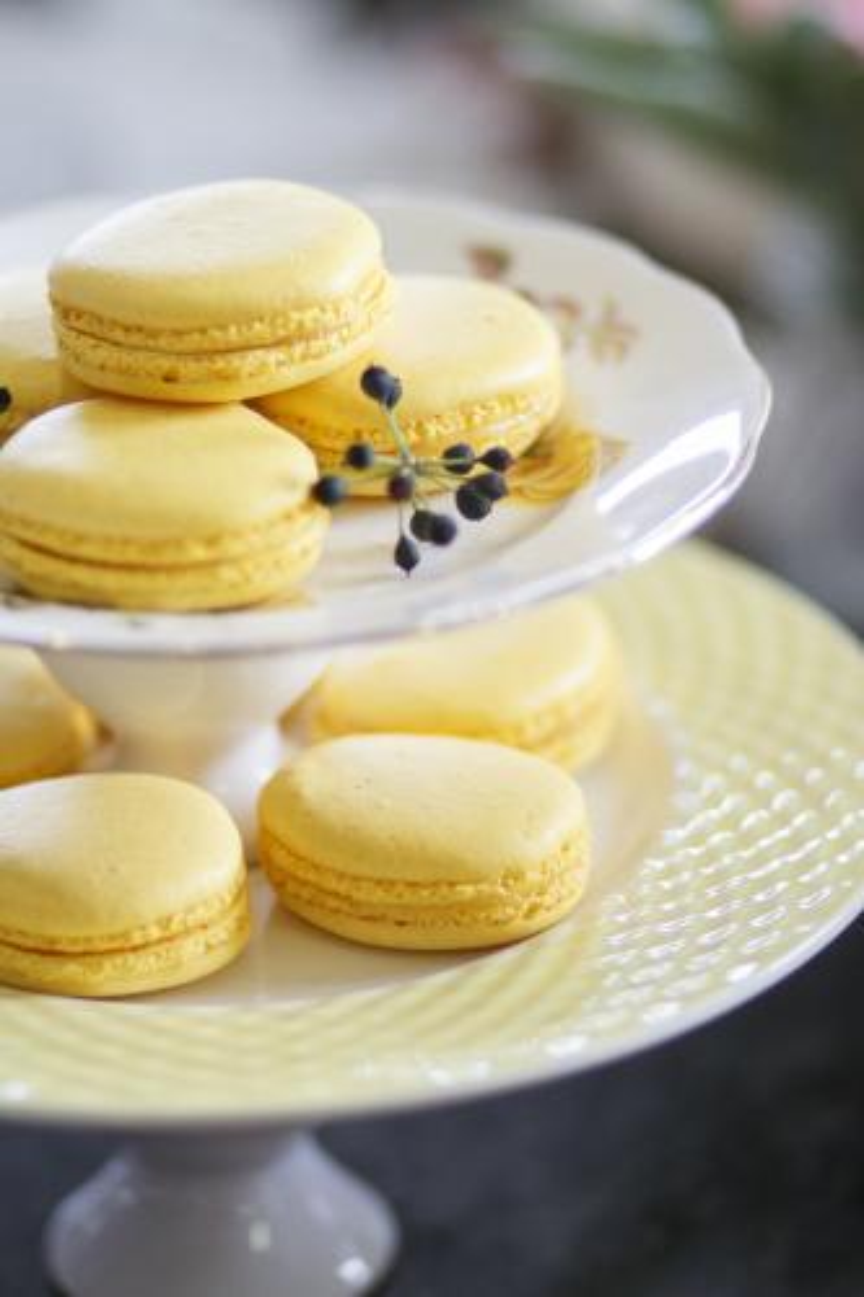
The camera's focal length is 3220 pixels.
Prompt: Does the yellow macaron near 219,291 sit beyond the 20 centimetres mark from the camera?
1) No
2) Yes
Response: 2

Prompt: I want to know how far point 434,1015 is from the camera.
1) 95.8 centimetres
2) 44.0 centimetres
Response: 2

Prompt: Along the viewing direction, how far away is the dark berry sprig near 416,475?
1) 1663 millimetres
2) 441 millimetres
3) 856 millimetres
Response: 2

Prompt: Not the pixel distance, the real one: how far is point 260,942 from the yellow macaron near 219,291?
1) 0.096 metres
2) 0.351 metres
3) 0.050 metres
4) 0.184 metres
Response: 1

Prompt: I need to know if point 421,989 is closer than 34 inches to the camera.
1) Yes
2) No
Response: 1

